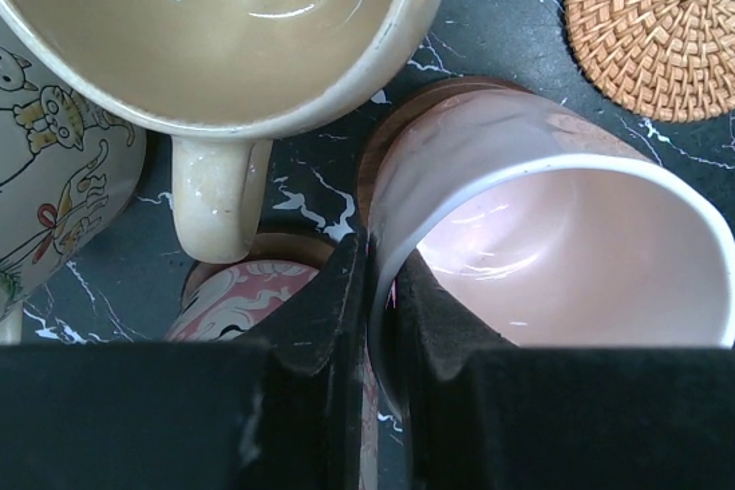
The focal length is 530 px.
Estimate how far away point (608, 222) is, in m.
0.167
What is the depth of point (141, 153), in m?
0.191
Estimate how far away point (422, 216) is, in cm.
11.3
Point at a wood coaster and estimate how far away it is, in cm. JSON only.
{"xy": [305, 247], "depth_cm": 21.6}
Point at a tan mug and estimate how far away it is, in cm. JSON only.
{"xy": [228, 2], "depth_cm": 16.9}
